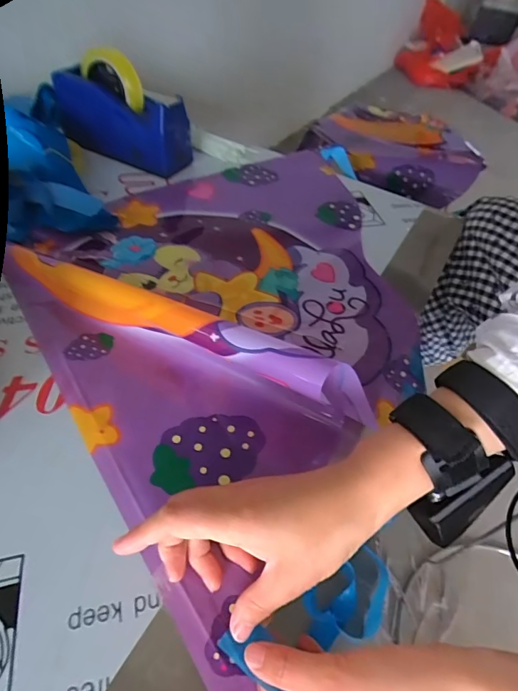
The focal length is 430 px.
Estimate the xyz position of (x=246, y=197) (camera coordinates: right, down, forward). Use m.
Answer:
(-0.018, -0.218, 0.629)

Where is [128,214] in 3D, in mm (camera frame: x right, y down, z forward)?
(-177, -177, 578)

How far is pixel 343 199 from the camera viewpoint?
2.147 ft

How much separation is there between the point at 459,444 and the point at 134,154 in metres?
0.615

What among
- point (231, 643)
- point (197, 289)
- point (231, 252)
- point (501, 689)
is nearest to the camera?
point (501, 689)

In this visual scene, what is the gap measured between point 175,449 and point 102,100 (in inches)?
21.34

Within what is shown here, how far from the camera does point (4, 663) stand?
25.0 centimetres

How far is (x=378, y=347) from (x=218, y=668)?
1.006ft

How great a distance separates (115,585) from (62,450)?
11.2cm

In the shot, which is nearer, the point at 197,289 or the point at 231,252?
the point at 197,289

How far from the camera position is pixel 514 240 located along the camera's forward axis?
0.545 metres

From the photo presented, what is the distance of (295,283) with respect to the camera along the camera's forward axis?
0.505m

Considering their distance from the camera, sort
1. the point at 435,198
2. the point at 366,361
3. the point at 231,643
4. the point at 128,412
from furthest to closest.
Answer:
the point at 435,198
the point at 366,361
the point at 128,412
the point at 231,643

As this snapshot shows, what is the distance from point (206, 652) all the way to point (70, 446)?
178 mm

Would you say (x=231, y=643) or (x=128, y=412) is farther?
(x=128, y=412)

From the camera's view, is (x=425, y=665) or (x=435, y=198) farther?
(x=435, y=198)

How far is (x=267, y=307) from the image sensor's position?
18.62 inches

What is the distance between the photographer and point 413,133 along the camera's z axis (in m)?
1.080

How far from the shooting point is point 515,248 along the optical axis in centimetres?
53.8

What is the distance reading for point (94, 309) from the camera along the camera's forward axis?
43.6 cm

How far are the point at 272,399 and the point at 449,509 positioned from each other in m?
0.164

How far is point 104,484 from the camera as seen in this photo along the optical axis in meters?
0.322

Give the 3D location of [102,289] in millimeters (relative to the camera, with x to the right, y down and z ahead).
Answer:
(-149, -53, 404)
